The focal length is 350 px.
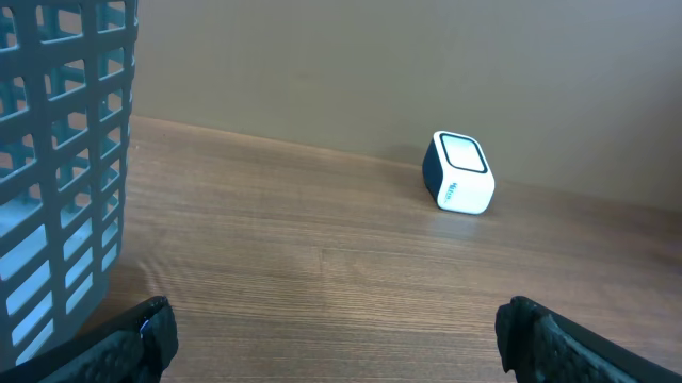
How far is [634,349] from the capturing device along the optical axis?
0.366 meters

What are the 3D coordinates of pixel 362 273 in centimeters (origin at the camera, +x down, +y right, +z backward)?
(8.7, 2.1, -36.8)

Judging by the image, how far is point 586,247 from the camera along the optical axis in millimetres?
543

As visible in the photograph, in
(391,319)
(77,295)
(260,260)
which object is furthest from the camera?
(260,260)

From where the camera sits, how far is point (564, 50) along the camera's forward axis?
0.585m

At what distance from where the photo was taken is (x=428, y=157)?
1.942ft

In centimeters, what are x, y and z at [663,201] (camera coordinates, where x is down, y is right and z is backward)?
(2.1, 74.3, -79.4)

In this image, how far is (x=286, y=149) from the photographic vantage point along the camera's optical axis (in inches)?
23.01

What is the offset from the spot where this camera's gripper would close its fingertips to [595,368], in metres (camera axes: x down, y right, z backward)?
(-0.001, 0.048, 0.032)

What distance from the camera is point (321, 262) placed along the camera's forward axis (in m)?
0.368

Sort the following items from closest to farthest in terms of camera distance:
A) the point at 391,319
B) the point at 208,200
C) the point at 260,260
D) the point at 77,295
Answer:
the point at 77,295 < the point at 391,319 < the point at 260,260 < the point at 208,200

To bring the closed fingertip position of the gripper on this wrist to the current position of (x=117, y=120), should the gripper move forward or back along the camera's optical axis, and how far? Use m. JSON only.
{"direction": "forward", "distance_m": 0.112}

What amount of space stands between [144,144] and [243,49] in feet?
0.675

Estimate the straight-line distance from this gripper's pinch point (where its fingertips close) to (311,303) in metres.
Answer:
0.233

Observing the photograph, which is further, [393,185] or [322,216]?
[393,185]

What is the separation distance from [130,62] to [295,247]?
235 millimetres

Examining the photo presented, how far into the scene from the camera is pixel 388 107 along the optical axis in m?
0.610

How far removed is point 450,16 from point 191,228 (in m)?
0.488

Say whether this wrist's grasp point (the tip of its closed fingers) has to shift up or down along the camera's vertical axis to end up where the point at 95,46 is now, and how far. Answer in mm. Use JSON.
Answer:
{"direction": "up", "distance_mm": 103}

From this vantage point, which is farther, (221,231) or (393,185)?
(393,185)

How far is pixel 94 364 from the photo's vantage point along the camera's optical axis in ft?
0.217

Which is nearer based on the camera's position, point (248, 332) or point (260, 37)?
point (248, 332)

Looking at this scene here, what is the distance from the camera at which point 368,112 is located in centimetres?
61.0

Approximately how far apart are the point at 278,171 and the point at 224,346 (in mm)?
292

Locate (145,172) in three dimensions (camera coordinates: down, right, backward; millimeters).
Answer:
(-25, -248, -432)

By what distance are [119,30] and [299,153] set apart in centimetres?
40.8

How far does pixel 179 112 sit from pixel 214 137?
0.081m
